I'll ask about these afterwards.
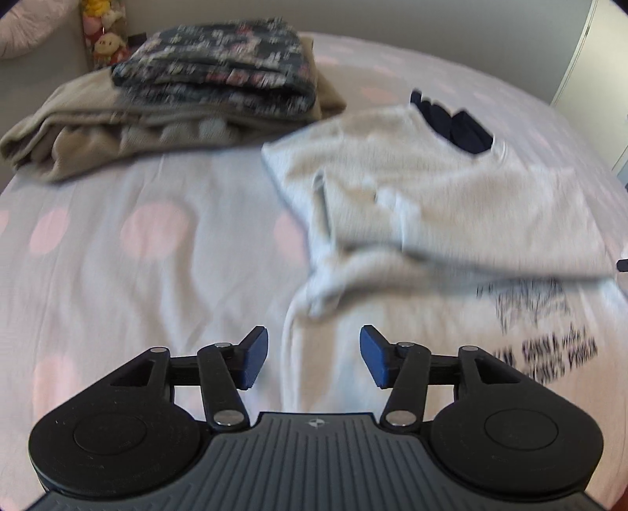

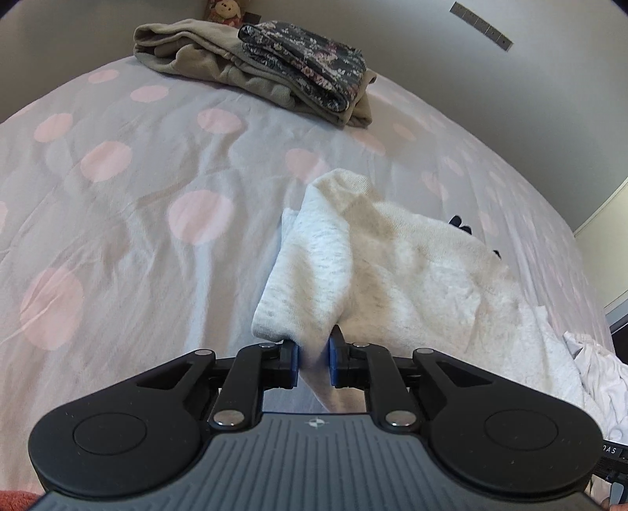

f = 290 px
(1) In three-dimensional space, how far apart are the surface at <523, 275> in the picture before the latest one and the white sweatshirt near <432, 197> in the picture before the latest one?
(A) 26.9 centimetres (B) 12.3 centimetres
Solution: (B) 12.3 centimetres
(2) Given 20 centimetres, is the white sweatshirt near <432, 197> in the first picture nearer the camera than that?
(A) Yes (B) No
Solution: (B) No
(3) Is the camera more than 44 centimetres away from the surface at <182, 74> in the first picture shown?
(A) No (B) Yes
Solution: (A) No
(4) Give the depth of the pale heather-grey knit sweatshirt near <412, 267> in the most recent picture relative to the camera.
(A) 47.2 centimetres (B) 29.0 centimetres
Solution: (B) 29.0 centimetres
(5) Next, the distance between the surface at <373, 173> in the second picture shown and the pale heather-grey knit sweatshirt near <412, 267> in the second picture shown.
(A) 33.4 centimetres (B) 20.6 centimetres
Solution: (B) 20.6 centimetres
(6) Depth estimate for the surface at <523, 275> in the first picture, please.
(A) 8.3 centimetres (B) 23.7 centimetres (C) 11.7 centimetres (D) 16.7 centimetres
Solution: (B) 23.7 centimetres
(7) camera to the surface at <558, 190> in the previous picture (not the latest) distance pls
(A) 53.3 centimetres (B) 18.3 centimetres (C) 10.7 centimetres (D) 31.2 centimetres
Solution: (D) 31.2 centimetres
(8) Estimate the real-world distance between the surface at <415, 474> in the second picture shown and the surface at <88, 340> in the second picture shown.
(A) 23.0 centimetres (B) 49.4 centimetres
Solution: (A) 23.0 centimetres
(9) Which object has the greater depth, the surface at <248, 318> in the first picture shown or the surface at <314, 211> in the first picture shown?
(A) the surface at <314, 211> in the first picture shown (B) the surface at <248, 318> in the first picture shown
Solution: (A) the surface at <314, 211> in the first picture shown
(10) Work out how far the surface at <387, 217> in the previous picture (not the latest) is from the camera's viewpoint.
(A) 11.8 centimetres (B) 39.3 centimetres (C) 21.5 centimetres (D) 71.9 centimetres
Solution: (C) 21.5 centimetres
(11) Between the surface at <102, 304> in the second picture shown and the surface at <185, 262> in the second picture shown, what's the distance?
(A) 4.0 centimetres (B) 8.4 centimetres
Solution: (B) 8.4 centimetres
